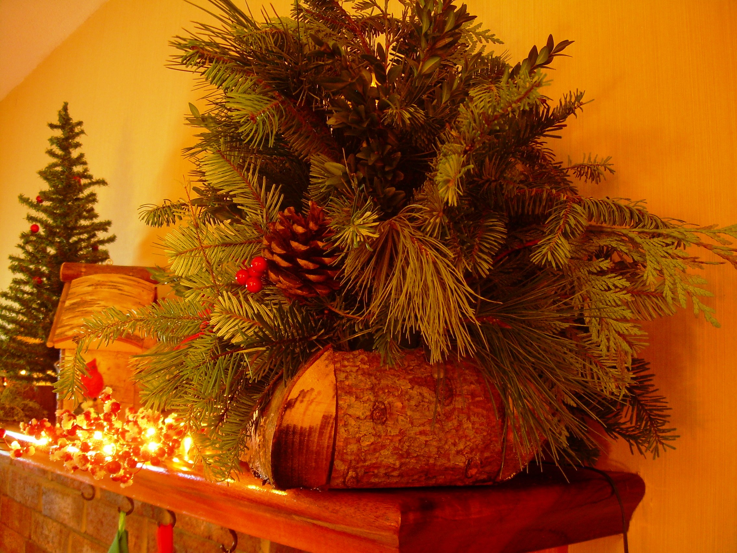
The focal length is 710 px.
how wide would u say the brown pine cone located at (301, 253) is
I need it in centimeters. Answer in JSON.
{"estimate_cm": 7.0}
